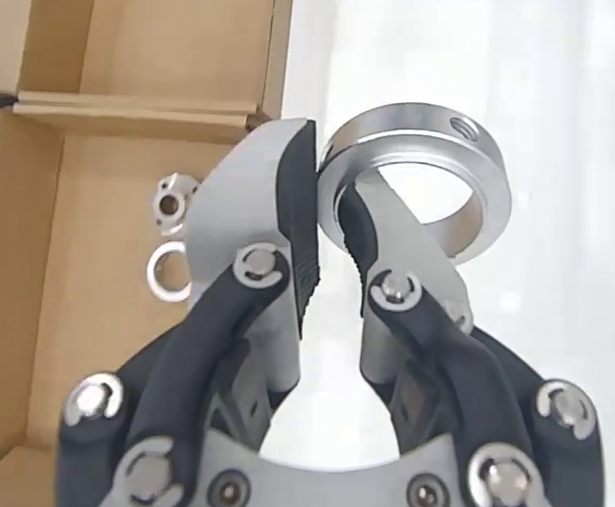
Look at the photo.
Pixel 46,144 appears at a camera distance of 42 cm.
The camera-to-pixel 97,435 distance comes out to 8 cm.
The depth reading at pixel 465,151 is 11 cm.
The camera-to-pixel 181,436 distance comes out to 7 cm.
